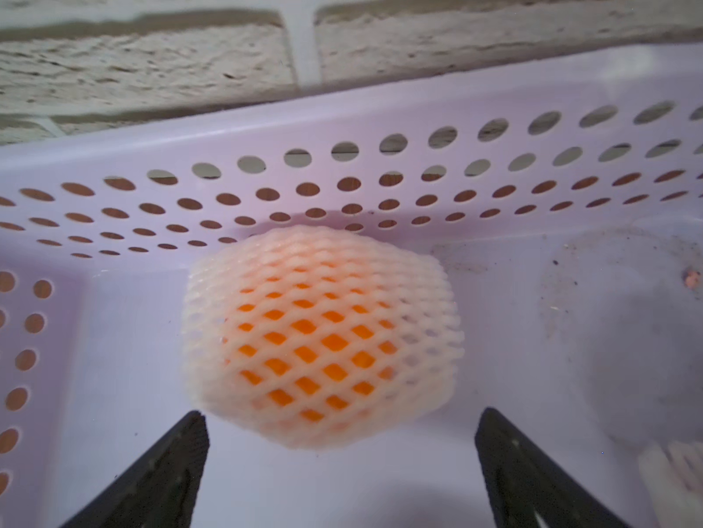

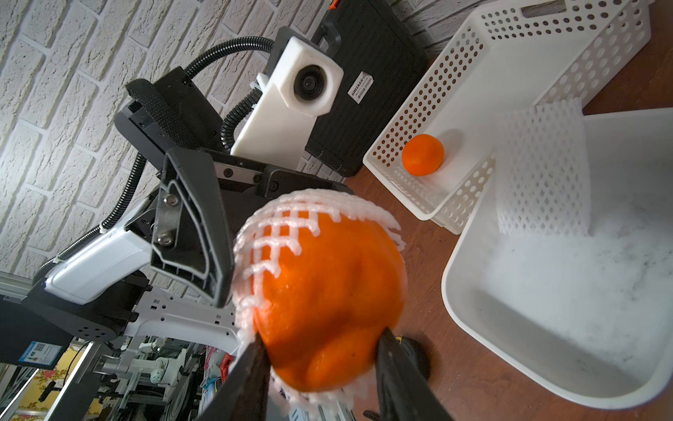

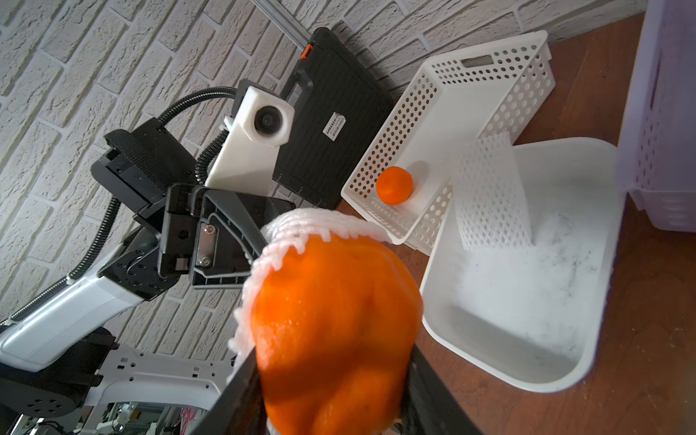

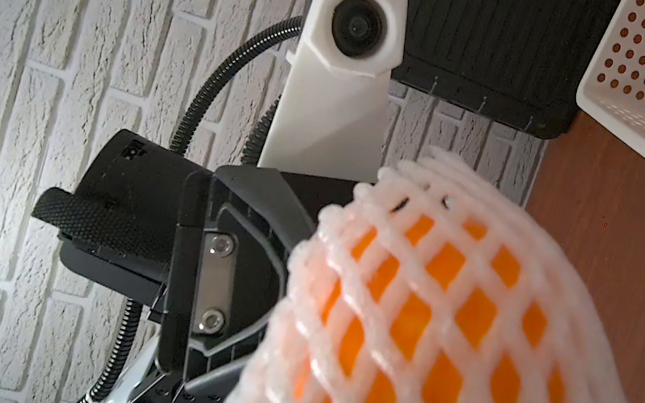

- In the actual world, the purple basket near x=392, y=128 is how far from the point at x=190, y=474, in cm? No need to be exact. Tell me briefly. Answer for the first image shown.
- Around 12 centimeters.
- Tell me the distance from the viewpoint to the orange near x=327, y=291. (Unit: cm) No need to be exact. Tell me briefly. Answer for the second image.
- Depth: 9 centimeters.
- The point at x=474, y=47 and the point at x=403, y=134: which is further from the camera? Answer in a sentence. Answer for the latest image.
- The point at x=403, y=134 lies farther out.
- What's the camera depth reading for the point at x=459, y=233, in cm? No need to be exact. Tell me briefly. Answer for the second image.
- Close to 36 centimeters.
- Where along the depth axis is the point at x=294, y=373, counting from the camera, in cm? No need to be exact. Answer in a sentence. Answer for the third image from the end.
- The depth is 9 centimeters.
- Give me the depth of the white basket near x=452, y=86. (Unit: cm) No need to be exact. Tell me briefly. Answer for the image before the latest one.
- Looks like 53 centimeters.
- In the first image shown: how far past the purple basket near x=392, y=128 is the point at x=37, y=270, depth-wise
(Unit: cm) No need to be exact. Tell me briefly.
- 3 centimeters more distance.
